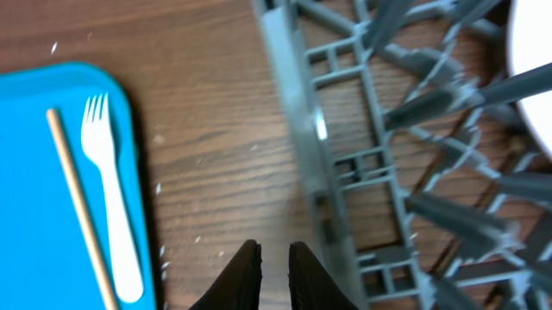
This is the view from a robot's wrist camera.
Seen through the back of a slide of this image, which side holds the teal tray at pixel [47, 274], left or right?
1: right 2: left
1: right
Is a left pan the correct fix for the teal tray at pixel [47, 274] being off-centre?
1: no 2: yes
2: yes
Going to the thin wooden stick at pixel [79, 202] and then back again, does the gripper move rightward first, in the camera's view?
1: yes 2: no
2: no
